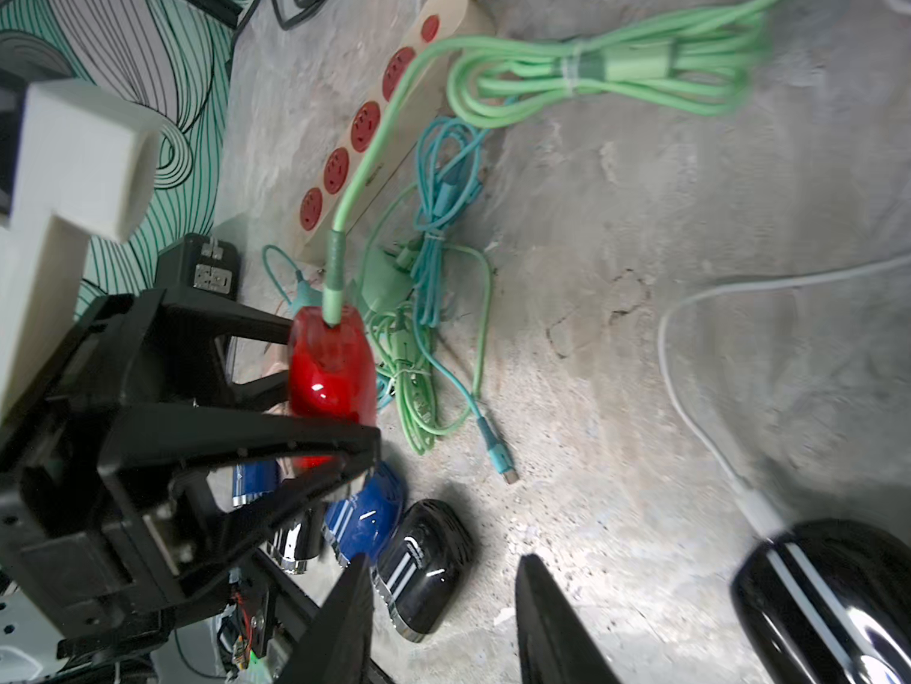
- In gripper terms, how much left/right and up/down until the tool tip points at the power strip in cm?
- right: 0.8 cm; up: 15.0 cm
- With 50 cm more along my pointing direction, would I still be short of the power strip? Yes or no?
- no
